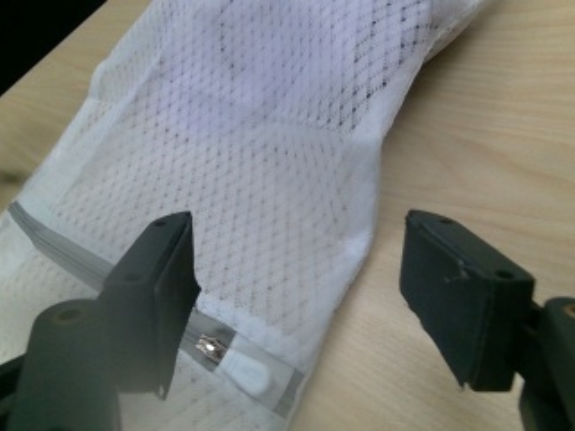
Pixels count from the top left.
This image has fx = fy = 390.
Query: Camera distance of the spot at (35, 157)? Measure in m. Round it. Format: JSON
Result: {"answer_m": 0.36}
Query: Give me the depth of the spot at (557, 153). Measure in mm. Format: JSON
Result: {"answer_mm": 170}
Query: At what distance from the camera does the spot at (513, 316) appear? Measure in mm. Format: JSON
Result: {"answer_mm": 74}
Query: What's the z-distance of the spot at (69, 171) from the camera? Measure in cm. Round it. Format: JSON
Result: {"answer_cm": 30}
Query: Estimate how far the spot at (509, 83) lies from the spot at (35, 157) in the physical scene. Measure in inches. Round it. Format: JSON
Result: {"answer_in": 15}
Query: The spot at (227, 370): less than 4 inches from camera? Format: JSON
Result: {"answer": false}
